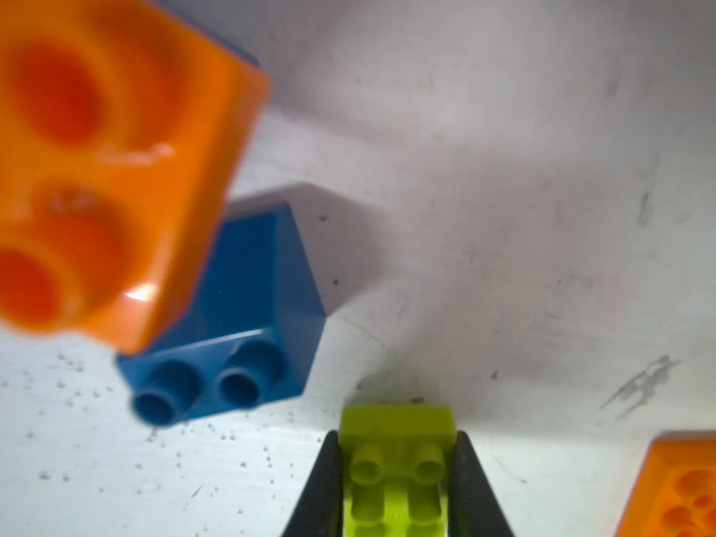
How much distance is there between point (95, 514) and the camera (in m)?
0.12

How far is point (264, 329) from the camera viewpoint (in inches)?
2.35

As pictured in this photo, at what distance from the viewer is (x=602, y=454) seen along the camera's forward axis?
105mm

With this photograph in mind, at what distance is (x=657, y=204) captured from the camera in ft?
0.24

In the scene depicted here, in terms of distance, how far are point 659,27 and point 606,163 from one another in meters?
0.03

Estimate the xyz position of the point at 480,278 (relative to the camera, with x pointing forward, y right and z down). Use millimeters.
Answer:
(84, 34, 3)

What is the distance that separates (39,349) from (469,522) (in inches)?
4.74

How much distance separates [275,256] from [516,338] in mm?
72

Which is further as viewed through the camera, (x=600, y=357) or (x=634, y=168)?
(x=600, y=357)

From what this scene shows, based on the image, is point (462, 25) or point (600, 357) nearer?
point (462, 25)

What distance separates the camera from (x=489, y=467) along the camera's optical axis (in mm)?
109

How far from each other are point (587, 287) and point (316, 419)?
0.09 metres

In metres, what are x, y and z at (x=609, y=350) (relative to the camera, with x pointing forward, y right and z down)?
(0.089, 0.078, 0.024)

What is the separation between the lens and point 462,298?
0.09 m

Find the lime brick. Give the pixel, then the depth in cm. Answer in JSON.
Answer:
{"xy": [396, 476], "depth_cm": 8.5}

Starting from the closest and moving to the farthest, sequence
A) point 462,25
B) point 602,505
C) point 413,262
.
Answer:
point 462,25 < point 413,262 < point 602,505

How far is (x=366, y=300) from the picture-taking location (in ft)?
0.29

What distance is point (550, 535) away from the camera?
0.398 ft
